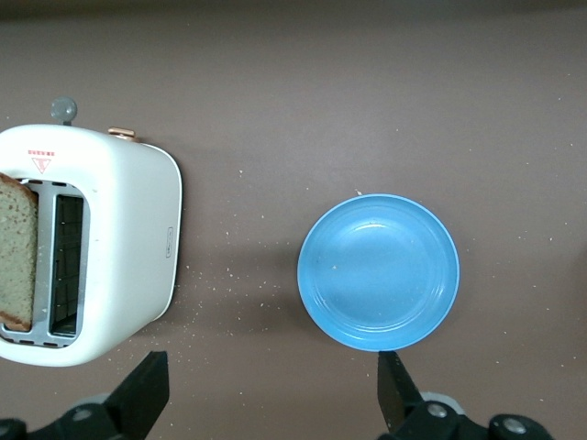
Say someone nudges the toaster straight toward the middle of the picture. Would it slide left or right?
(A) right (B) left
(A) right
Seen from the wrist camera, if a straight sideways move brings the gripper against the toaster, which side of the toaster, right or left, gets touched?
(A) right (B) left
(A) right
